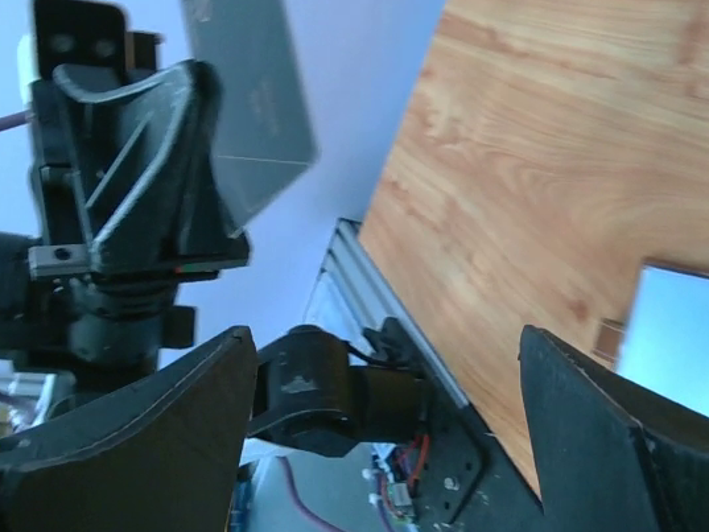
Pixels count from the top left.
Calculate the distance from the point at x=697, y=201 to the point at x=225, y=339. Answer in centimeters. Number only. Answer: 26.8
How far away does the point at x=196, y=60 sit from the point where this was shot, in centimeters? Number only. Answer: 16.6
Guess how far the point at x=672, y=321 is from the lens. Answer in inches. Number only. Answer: 10.7
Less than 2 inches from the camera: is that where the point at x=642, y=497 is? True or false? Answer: False.
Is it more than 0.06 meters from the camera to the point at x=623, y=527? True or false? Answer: True.
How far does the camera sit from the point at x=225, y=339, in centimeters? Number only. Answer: 13.3
